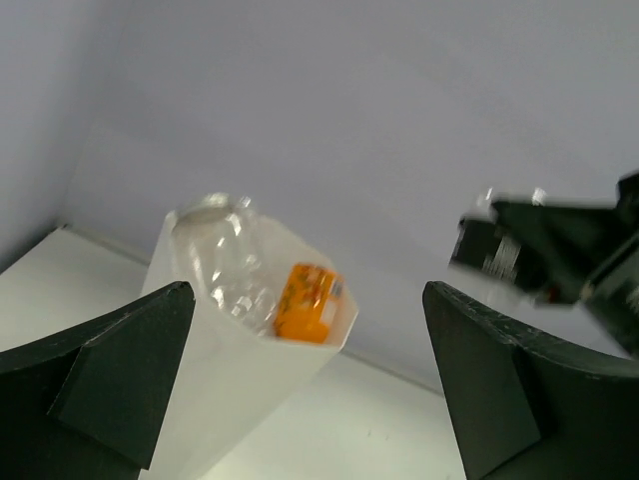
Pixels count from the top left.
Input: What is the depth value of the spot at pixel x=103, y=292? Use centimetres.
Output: 63.5 cm
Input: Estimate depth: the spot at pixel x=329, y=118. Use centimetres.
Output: 67.2 cm
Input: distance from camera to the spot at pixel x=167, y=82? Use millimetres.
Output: 628 mm
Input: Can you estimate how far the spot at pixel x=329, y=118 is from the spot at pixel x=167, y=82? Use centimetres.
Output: 27.2 cm
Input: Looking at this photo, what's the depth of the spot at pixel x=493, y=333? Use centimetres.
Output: 9.2 cm
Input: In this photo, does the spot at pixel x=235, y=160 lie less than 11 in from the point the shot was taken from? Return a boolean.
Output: False
